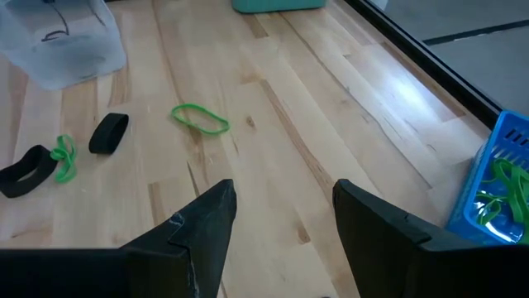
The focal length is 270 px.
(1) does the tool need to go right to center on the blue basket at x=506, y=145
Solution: Yes
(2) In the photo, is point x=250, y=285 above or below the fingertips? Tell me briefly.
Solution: Point x=250, y=285 appears below the fingertips in the photo.
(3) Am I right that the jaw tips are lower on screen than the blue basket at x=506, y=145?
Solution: Yes.
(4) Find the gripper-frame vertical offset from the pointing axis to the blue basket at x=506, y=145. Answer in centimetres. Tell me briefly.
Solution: It's 4.3 centimetres down.
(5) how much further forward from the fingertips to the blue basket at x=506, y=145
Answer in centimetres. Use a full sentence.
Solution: The approach depth from the fingertips to the blue basket at x=506, y=145 is about 17.0 centimetres.
